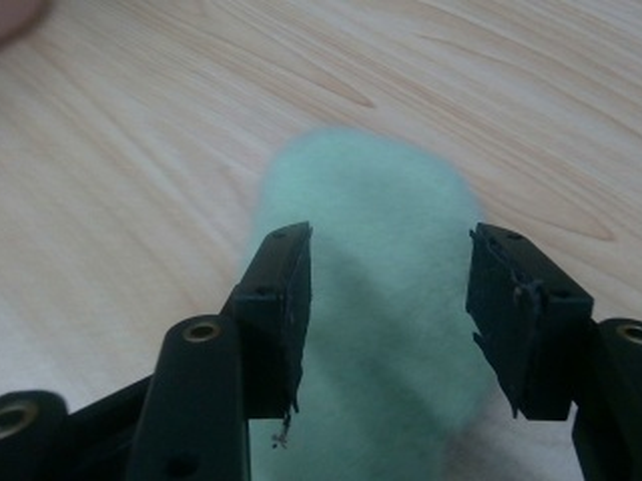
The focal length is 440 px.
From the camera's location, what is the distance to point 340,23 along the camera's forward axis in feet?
0.637

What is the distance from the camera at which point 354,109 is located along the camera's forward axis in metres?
0.170

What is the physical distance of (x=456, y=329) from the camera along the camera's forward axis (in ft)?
0.329

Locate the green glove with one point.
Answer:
(366, 181)

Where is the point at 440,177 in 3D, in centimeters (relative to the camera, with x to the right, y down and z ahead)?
(4.0, -2.1, 14.3)

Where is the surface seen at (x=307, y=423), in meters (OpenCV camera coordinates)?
(-0.003, 0.039, 0.094)

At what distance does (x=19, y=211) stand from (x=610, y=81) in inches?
9.10

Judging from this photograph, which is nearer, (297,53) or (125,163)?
(125,163)

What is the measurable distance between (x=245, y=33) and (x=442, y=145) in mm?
101

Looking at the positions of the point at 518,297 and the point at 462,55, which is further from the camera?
the point at 462,55

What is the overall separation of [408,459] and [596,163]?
12.9 cm

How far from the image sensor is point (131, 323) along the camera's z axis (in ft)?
0.441

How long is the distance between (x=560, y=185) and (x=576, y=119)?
3.4 cm

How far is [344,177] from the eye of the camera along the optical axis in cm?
12.4

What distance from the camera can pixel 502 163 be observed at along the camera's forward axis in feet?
0.511

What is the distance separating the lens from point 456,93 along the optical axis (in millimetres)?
173

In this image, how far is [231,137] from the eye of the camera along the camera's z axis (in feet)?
0.545

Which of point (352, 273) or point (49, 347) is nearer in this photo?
point (352, 273)
